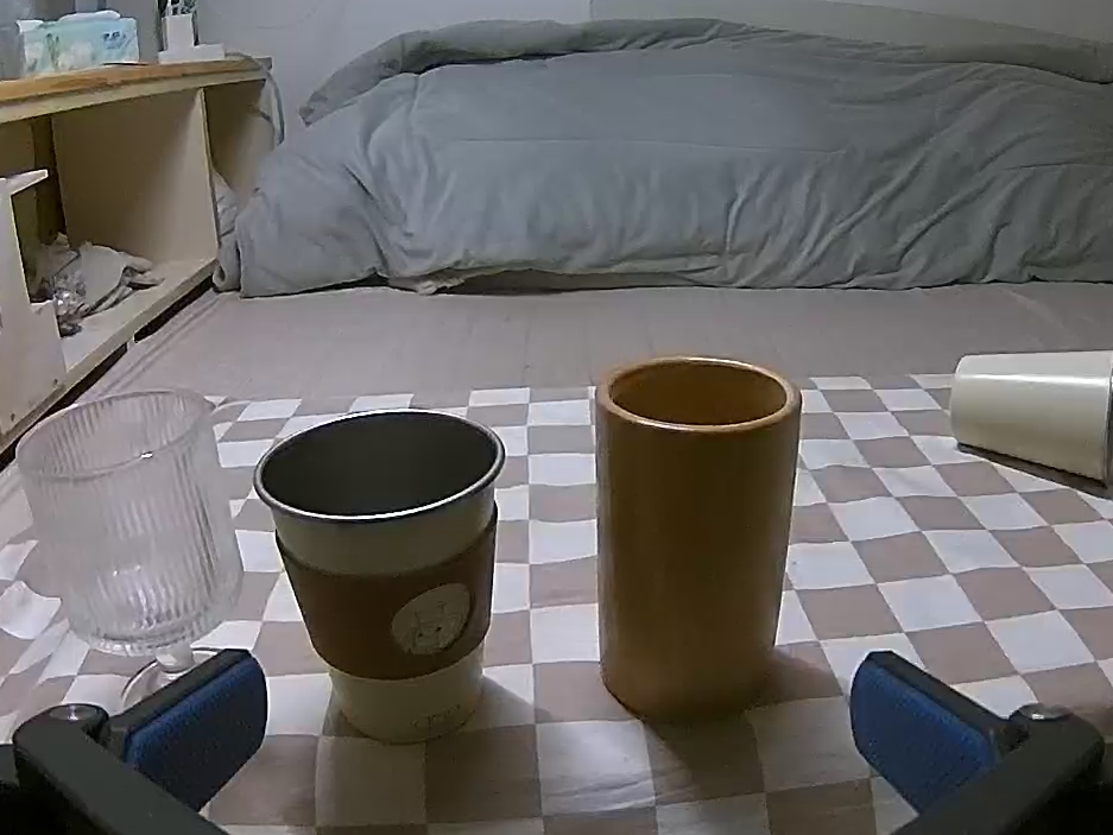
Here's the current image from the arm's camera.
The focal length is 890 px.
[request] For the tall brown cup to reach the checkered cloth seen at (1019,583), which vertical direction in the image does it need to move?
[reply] down
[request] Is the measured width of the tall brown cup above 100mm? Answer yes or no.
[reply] no
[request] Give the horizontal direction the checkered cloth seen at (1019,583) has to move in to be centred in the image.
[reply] left
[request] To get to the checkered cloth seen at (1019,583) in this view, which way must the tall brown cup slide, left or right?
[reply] right
